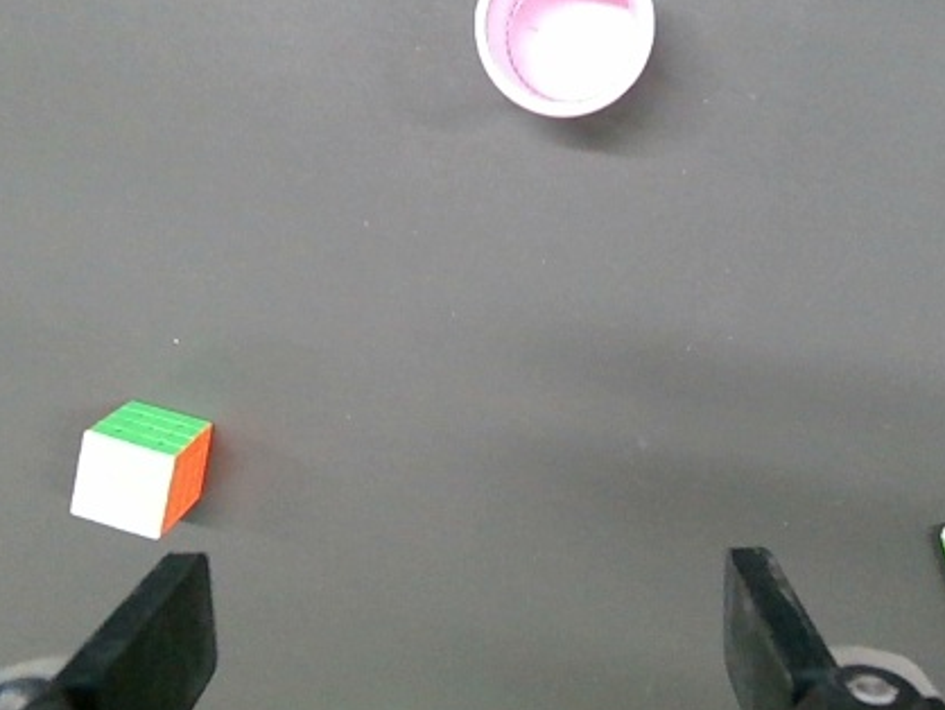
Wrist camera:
State the lateral offset of the pink cup at 561,12 with respect to the gripper tips. Use a full sentence.
Centering the tool tip on the pink cup at 561,12 calls for a sideways translation of 0.030 metres to the right.

To aim the TCP right at the pink cup at 561,12, is that up or down in the image? Use a full sentence.
As shown by the wrist cam, the gripper reaches the pink cup at 561,12 in aim by moving up.

